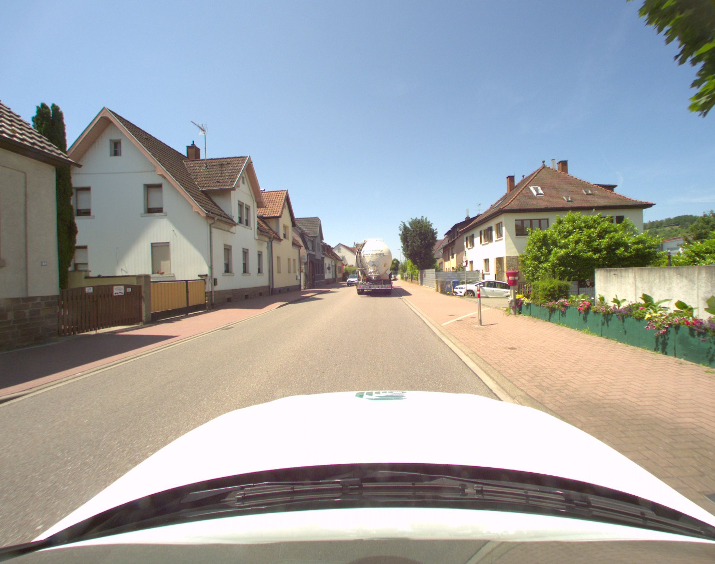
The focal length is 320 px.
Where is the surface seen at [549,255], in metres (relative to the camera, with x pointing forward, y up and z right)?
(18.74, 1.66, 11.88)

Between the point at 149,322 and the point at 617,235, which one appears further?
the point at 617,235

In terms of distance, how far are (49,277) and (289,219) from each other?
22.2m

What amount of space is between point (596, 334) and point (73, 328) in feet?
42.7

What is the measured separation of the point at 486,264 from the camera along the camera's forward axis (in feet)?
94.8

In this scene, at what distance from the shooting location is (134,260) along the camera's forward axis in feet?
53.5

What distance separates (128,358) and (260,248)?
16.8 meters

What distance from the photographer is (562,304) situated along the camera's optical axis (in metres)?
7.45

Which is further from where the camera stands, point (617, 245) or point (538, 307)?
point (617, 245)

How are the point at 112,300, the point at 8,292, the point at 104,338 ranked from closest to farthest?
1. the point at 8,292
2. the point at 104,338
3. the point at 112,300

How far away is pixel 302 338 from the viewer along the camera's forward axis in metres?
7.77

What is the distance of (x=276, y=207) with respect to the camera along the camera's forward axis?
27118 mm

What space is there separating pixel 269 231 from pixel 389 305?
13.5 meters

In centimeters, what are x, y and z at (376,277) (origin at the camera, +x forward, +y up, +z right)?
(2065, 33, 130)

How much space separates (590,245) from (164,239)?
22930mm

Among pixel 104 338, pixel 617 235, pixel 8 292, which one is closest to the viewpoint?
pixel 8 292

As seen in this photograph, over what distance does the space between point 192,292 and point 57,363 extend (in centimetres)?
861

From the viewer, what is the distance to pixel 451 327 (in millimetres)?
8359

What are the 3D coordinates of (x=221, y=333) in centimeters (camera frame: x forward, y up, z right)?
(935, -145, -386)

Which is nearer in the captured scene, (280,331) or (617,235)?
(280,331)

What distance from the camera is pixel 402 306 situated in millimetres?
14718

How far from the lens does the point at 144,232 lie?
1617 centimetres

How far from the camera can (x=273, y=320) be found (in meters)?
11.5
